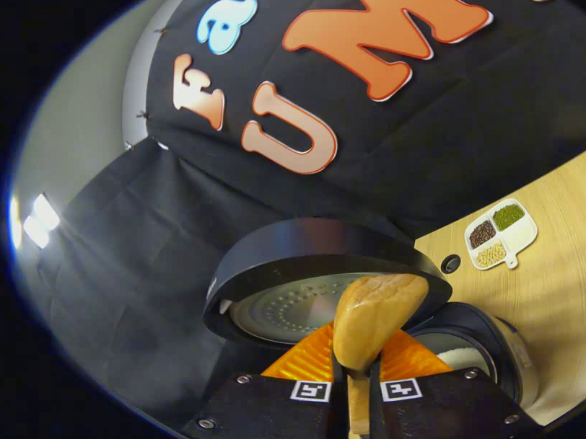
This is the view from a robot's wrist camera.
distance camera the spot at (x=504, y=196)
40.3 cm
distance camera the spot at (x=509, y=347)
10.7 cm
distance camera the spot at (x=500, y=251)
31.4 cm
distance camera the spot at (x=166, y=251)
80.8 cm
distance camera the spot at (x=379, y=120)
44.5 cm
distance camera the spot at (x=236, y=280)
14.6 cm
